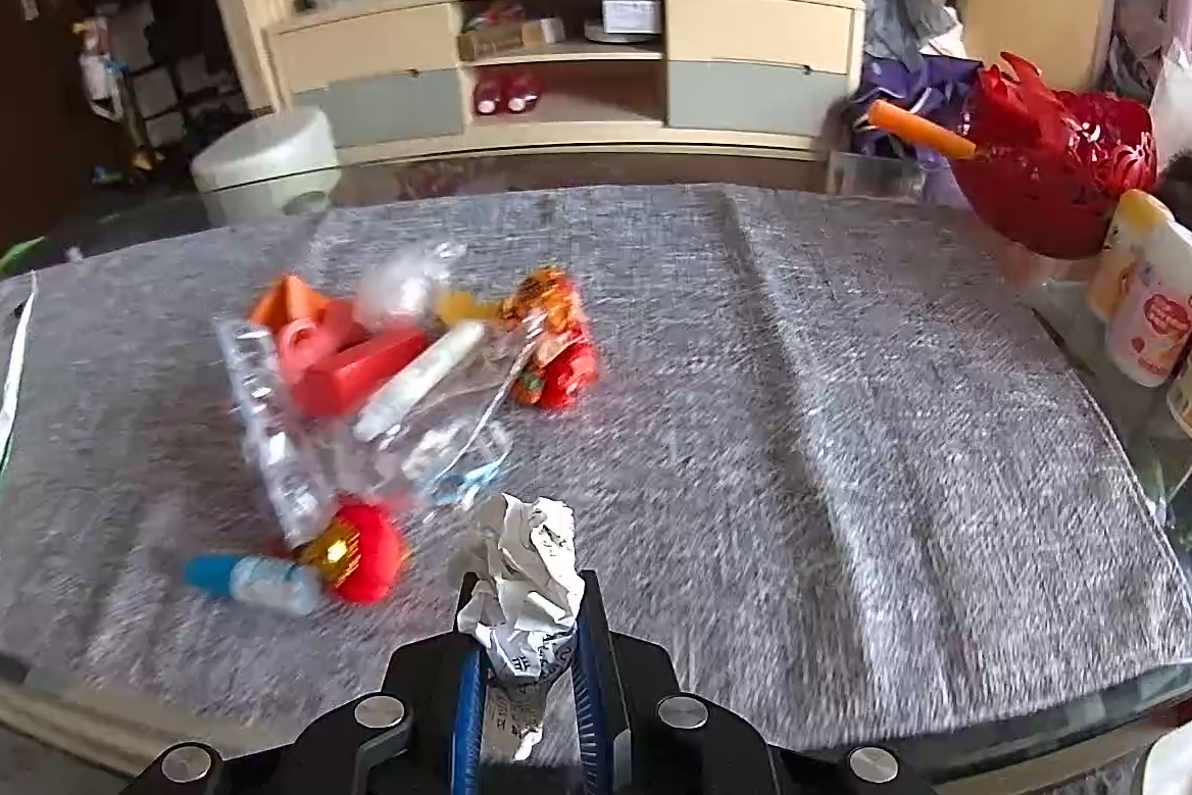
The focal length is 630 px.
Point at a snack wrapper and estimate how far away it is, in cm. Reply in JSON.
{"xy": [553, 351], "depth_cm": 25.9}
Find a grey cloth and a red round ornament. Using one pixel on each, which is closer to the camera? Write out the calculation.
Grey cloth: pixel (830, 403), depth ≈ 27.5 cm
Red round ornament: pixel (370, 550), depth ≈ 21.7 cm
Compare the depths: 21.7 < 27.5
Closer to the camera: red round ornament
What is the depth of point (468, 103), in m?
1.453
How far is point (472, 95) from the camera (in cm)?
146.0
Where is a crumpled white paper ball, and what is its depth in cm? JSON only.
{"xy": [524, 566], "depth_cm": 10.0}
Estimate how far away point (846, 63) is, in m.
1.178
